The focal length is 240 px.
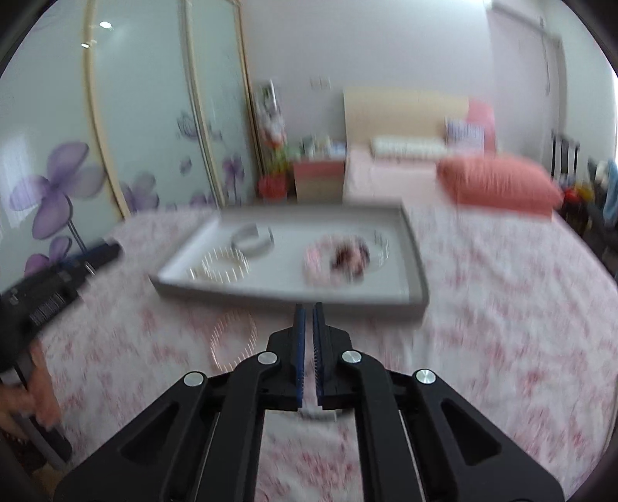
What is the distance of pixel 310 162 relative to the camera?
188.1cm

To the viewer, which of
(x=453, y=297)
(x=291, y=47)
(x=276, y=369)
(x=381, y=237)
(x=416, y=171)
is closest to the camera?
(x=276, y=369)

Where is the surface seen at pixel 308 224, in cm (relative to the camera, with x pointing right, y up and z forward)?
(-0.1, 4.2, 38.2)

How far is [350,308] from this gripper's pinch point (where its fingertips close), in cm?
8.8

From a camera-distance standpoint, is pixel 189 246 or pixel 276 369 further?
pixel 189 246

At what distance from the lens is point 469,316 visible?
0.663 ft

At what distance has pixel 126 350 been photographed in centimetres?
20.4

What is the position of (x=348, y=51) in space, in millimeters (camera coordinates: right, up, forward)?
(354, 1748, 1530)

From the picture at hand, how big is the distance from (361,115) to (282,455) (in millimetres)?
2207

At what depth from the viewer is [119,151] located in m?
0.770

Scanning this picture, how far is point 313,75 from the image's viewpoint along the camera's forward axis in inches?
67.94

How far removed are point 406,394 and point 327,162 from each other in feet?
6.392

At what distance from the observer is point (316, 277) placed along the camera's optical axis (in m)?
0.283

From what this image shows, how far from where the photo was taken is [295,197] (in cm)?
217.9

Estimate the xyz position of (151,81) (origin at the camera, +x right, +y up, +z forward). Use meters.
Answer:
(-0.854, 0.924, 0.833)

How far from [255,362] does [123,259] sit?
1.526 ft

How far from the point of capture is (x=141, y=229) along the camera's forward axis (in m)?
0.478

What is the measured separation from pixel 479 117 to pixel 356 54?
1.256 m

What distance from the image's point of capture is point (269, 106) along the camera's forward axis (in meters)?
1.783

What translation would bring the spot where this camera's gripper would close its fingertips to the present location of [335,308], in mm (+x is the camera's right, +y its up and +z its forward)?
(23, -16, 82)

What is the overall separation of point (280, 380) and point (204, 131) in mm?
1682

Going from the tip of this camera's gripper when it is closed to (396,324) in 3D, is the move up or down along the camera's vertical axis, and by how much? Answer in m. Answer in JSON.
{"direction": "down", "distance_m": 0.035}

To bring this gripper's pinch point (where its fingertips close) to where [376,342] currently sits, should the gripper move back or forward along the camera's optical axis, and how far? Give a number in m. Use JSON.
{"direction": "forward", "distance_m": 0.072}

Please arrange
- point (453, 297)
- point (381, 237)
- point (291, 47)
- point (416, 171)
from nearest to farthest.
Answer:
point (453, 297) → point (381, 237) → point (416, 171) → point (291, 47)

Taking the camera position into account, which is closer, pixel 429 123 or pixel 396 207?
pixel 396 207

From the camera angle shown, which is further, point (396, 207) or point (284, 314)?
point (396, 207)

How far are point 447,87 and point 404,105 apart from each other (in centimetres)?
50.9
